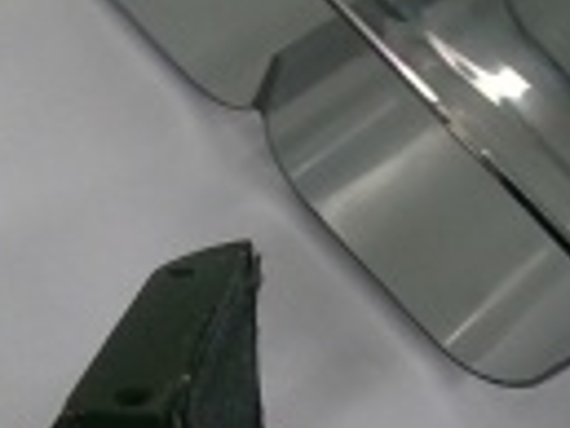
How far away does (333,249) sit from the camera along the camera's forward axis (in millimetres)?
159

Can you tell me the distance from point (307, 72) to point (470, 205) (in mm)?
38

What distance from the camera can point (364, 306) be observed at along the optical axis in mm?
156

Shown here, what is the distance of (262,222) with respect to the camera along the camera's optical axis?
15.9cm

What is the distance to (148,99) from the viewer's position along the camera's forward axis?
164 mm

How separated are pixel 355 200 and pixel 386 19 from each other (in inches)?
1.74

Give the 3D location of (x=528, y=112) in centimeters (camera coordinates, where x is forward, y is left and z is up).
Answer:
(17.9, -4.6, 1.9)

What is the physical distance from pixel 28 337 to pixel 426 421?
62 millimetres

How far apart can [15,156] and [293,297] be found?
4.8cm

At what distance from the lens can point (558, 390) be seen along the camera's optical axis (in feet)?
0.518

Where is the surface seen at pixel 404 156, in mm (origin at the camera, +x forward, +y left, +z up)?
(167, -21, 10)

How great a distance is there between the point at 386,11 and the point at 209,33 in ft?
0.170

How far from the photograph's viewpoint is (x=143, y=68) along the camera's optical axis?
0.547 ft

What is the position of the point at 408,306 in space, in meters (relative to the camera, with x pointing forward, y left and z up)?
(0.156, -0.021, -0.015)

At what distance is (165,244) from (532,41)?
0.084m

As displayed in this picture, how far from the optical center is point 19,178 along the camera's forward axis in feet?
0.504

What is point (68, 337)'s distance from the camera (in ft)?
0.472

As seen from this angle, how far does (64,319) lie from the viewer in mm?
145
